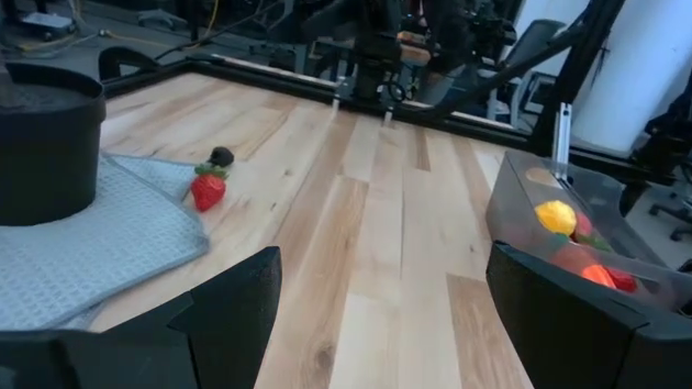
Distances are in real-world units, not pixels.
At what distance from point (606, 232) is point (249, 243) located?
403 mm

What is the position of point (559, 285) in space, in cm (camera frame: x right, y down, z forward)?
(4.6, 1.9, 7.5)

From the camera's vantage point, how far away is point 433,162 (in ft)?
1.940

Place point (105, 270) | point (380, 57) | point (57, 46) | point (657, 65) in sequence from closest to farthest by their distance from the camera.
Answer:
point (105, 270) → point (380, 57) → point (57, 46) → point (657, 65)

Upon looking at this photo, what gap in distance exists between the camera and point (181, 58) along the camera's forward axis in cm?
73.8

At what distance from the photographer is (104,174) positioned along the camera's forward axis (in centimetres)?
36.4

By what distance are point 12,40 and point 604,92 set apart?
19.745 ft

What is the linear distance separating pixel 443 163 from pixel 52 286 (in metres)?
0.520

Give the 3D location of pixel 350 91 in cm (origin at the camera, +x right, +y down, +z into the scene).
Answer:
(1.1, -21.6, 75.1)

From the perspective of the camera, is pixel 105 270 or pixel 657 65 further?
pixel 657 65

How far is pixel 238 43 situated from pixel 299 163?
4630 millimetres

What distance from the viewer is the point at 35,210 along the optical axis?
281mm

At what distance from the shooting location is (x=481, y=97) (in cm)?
70.1

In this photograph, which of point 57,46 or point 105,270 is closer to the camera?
point 105,270

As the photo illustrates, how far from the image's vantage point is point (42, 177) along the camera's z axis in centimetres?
27.0

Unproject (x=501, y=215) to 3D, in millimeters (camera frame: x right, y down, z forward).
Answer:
(174, 24, 395)

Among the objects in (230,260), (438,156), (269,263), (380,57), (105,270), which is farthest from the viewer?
(380,57)

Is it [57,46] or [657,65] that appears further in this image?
[657,65]

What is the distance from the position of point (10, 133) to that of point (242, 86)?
20.67 inches

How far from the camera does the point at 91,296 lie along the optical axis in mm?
240

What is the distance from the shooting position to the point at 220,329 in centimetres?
6.8

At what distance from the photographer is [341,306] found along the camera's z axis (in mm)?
285

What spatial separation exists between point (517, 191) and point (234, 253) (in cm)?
28.2
